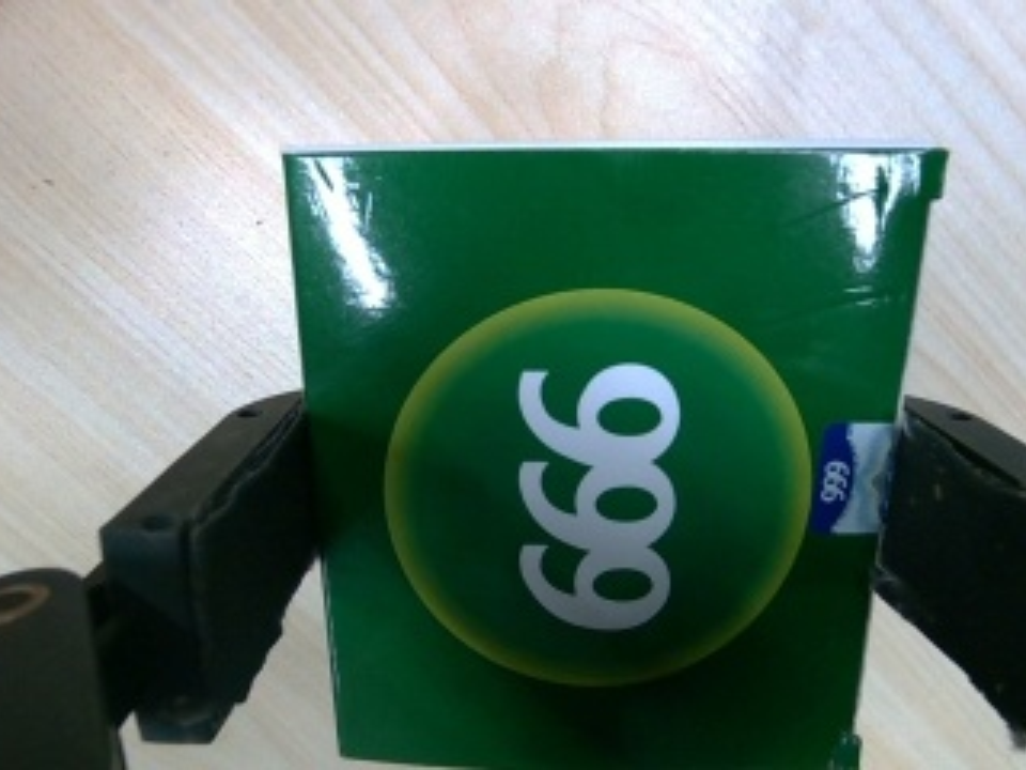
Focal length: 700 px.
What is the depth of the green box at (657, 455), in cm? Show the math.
Real size ~ 7.1 cm
Opposite edges: (315, 455), (886, 455)
Apparent size = 886 - 315 = 571 px
Depth = focal length * real size / apparent size = 700 * 7.1 / 571 = 8.7 cm
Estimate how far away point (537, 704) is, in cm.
9.5
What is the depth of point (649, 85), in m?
0.146
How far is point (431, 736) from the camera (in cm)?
9.7
